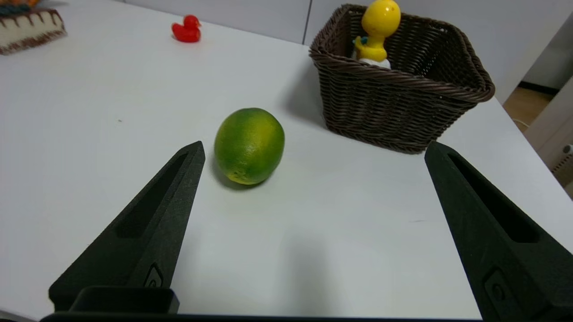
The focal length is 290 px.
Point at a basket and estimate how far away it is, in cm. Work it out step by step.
Position in the image: (402, 108)
Edges: (314, 64), (487, 100)
Size in pixels = √((487 - 314)² + (100 - 64)²) = 177 px
Physical size ≈ 17.5 cm
Distance = focal length × physical size / size in pixels = 290 × 17.5 / 177 = 28.7 cm
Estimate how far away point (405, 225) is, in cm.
28.3
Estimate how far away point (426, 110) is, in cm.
31.1
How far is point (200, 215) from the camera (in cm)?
25.3
